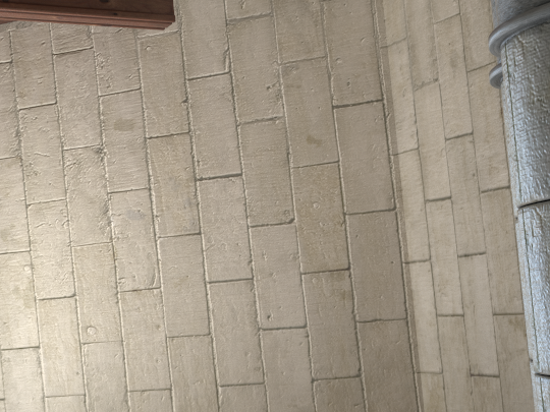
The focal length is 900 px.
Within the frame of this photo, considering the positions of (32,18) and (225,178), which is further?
(225,178)

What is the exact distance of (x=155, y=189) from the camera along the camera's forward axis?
602 centimetres

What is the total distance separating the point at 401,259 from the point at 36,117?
269 centimetres

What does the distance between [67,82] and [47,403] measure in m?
2.23

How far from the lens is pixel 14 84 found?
20.7 feet

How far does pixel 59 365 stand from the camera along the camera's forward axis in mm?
6057

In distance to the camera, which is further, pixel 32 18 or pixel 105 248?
pixel 105 248

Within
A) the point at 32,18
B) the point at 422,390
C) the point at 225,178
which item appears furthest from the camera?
the point at 225,178

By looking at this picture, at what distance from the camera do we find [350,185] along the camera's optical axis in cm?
577

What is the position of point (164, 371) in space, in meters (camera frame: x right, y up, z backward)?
(-0.73, -1.10, -5.90)

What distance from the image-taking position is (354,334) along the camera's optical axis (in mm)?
5684

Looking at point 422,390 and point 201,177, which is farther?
point 201,177

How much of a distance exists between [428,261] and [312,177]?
2.97 feet

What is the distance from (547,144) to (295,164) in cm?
463

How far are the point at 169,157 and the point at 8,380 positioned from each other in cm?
194

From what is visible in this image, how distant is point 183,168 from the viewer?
6.00m

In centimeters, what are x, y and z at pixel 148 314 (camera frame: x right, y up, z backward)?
(-85, -73, -596)

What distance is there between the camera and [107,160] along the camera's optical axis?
6.11m

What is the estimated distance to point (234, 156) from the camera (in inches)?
234

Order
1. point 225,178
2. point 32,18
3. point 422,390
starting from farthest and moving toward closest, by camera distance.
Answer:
point 225,178, point 422,390, point 32,18

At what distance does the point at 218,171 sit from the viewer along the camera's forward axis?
19.5 ft

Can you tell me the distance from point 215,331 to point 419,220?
1.47 metres

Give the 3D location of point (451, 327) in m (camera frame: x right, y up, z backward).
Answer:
(1.03, -0.71, -5.36)
